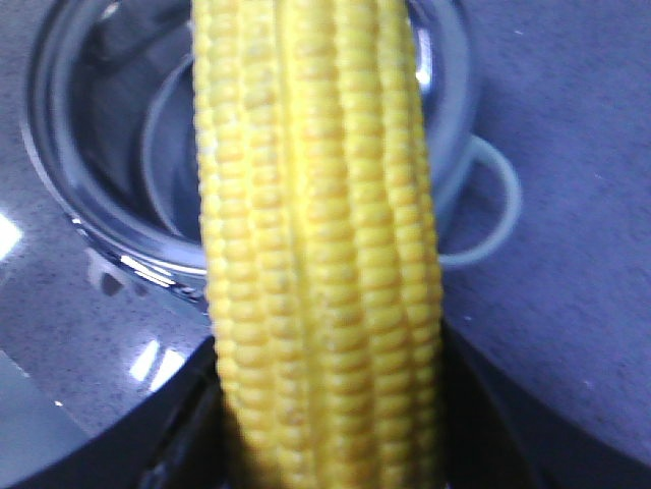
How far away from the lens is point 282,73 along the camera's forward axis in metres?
0.084

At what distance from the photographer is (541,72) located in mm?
399

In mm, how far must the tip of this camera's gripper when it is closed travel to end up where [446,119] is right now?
159

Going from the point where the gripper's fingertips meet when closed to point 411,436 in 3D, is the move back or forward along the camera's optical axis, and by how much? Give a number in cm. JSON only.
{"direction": "back", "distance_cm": 3.2}

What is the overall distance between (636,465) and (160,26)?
1.116ft

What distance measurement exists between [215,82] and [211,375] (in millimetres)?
52

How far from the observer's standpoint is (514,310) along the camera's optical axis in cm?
33.7

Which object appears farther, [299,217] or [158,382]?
[158,382]

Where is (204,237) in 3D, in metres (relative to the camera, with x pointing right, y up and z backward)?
(-0.022, -0.001, -0.093)

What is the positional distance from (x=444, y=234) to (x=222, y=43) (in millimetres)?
272

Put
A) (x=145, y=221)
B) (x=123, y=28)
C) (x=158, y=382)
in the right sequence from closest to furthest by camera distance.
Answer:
(x=145, y=221), (x=123, y=28), (x=158, y=382)

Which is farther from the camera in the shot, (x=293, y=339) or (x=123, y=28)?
(x=123, y=28)

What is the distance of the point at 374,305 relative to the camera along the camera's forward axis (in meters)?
0.083

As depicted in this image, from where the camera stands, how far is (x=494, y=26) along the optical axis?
0.418 m

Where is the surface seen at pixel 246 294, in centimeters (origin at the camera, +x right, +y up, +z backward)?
(-1.3, -1.0, -8.4)

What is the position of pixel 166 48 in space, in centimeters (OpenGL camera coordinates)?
(-10.3, 12.2, -33.4)

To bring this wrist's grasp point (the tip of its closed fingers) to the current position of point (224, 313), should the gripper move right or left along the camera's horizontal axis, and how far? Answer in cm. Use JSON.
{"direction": "left", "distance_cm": 2.0}

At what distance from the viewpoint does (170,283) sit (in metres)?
0.240

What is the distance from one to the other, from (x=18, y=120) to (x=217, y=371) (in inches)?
16.90

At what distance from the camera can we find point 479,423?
78 millimetres

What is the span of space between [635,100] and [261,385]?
0.409 metres

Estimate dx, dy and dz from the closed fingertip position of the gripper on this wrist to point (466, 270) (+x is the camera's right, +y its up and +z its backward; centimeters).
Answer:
(9.7, 0.6, -23.3)

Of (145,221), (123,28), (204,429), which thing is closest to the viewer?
(204,429)

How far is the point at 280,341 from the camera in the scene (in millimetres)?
82

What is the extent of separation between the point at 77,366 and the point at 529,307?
312 mm

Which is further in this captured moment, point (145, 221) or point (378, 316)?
point (145, 221)

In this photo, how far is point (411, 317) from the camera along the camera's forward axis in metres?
0.086
